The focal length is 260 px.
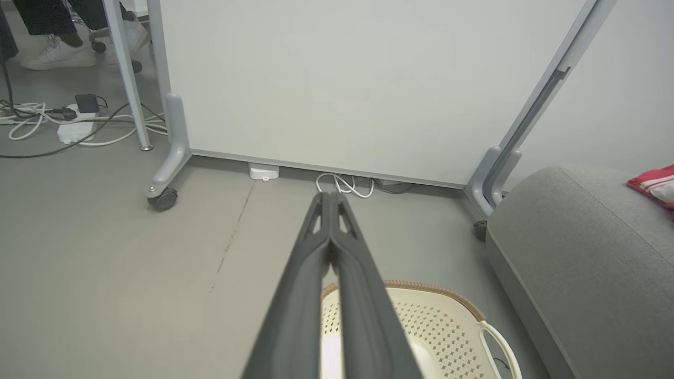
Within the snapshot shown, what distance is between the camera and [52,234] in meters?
0.547

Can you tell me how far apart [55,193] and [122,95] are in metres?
0.701

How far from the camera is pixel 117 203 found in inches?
25.61

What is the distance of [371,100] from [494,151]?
445 millimetres

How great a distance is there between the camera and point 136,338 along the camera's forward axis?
1.415ft

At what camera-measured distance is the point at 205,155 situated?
2.569 feet

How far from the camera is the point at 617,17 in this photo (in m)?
0.586

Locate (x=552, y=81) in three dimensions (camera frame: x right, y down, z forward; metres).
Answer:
(0.598, -0.277, 0.690)

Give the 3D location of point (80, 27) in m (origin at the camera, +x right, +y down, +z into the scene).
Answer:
(-1.393, -0.841, 1.312)

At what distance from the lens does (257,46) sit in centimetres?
60.8

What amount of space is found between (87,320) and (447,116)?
3.062 feet

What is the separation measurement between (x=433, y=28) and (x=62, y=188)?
103.4cm

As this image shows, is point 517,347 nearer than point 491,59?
Yes

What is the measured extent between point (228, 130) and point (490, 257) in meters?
0.793

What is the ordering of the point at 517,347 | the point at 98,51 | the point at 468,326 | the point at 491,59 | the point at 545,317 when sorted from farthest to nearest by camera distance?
the point at 98,51 > the point at 491,59 > the point at 517,347 > the point at 545,317 > the point at 468,326

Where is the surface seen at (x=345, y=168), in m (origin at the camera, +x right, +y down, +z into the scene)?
(0.028, -0.042, 0.835)

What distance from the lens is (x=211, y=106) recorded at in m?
0.693

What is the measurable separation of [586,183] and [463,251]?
354 millimetres

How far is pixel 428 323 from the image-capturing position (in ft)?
1.572

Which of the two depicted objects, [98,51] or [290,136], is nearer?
[290,136]

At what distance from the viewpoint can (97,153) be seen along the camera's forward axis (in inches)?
31.09

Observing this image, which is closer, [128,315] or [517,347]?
[128,315]

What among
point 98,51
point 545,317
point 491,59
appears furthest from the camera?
point 98,51
